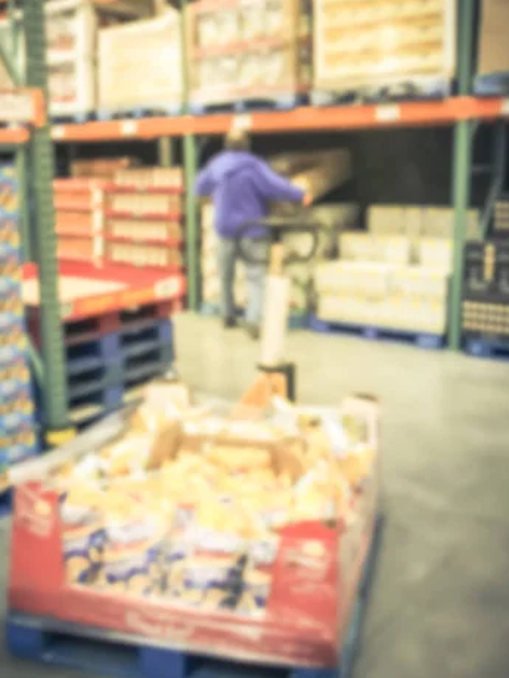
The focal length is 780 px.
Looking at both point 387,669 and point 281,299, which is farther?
point 281,299

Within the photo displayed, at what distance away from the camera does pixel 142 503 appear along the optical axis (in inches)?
100

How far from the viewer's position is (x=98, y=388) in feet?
13.9

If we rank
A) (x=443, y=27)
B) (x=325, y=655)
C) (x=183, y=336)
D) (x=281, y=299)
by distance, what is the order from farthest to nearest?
(x=183, y=336) → (x=443, y=27) → (x=281, y=299) → (x=325, y=655)

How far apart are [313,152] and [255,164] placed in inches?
53.3

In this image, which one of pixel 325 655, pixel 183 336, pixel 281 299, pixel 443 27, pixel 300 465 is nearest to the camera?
pixel 325 655

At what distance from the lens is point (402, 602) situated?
2.82m

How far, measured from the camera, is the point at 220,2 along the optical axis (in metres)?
6.90

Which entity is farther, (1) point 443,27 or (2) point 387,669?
(1) point 443,27

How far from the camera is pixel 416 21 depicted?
19.3 ft

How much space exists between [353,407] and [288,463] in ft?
2.31

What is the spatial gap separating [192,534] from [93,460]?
2.14 ft

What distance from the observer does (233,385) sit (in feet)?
18.0

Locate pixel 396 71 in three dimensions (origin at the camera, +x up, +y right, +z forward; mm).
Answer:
(2091, 1106, 6017)

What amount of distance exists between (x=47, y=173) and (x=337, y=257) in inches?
167

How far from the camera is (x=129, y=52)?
7857 mm

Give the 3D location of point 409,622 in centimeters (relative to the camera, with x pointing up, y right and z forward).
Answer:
(-96, 52, 269)

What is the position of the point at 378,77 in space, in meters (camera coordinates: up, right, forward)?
(2.08, 0.98, 6.11)

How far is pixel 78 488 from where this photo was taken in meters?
2.56

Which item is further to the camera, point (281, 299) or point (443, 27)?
point (443, 27)

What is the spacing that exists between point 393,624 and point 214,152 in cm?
800

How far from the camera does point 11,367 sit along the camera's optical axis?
3.39 m

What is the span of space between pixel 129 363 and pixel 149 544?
8.01 ft
